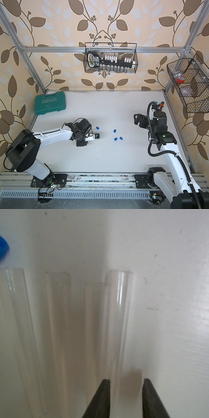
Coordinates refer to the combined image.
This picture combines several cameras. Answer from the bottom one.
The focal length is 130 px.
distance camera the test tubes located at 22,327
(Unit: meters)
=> Roughly 0.127 m.
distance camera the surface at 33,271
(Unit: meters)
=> Roughly 0.106 m.
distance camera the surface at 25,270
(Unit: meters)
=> Roughly 0.108 m.
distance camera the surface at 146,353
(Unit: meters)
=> Roughly 0.095 m.
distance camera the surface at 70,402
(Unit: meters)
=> Roughly 0.140 m.
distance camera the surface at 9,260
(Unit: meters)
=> Roughly 0.110 m.
